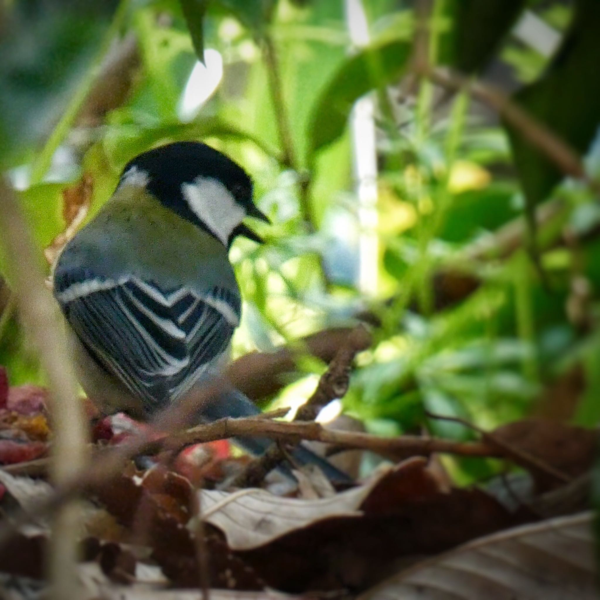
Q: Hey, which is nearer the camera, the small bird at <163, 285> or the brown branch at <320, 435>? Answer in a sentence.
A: Between the small bird at <163, 285> and the brown branch at <320, 435>, the one more in the foreground is the brown branch.
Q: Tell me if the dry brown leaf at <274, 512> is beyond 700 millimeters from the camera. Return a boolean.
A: False
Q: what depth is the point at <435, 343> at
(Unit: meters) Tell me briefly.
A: The depth of the point at <435, 343> is 0.582 meters.
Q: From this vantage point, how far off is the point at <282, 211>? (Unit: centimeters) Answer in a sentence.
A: The point at <282, 211> appears at a camera distance of 54.8 centimeters.
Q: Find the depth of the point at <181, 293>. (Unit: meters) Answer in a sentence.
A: The camera sees the point at <181, 293> at a depth of 0.465 meters.
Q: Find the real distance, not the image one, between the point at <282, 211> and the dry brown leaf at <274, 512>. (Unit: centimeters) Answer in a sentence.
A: The dry brown leaf at <274, 512> lies at a distance from the point at <282, 211> of about 19.7 centimeters.
